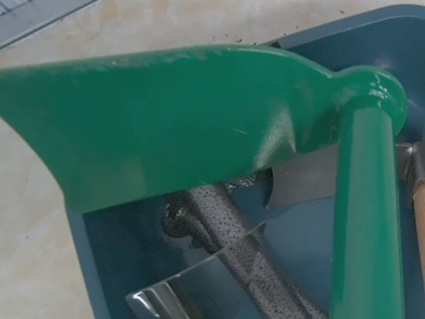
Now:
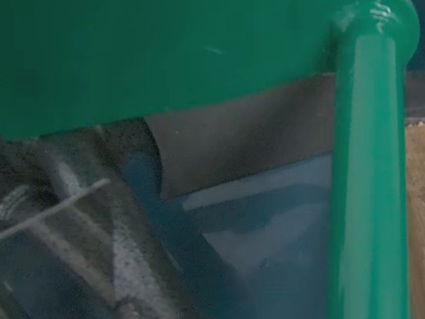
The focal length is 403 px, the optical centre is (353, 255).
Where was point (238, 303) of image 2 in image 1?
[312, 282]
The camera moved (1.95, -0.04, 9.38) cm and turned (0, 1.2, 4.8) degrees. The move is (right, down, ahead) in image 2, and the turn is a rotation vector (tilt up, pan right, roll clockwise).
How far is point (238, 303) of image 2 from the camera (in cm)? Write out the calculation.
Same point in image 1: (312, 282)
Lens distortion: small
Without the rotation = (312, 282) rotated by (0, -1.2, -4.8) degrees = (306, 286)
Parallax in x = 306 - 238 = 68 px
Pixels from centre = 306 - 353 = -47 px
Depth = (focal length * move right - pixels from centre * move ahead) / parallax = (403 * 1.95 - (-47) * 9.38) / 68 = (785.85 - (-440.86)) / 68 = 1226.71 / 68 = 18.0 cm
